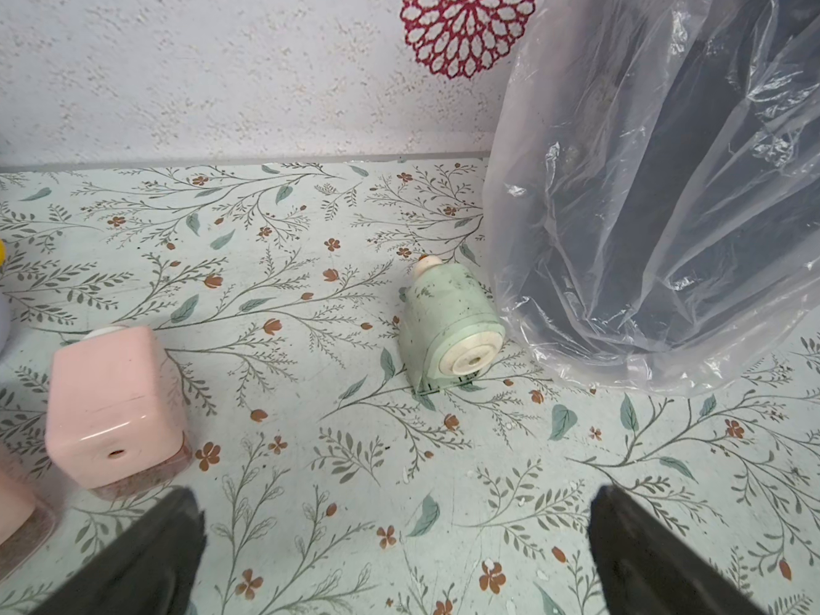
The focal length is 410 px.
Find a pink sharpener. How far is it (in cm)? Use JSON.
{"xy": [116, 435], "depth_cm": 21.2}
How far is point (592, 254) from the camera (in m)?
0.27
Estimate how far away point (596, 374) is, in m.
0.33
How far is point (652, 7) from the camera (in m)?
0.21
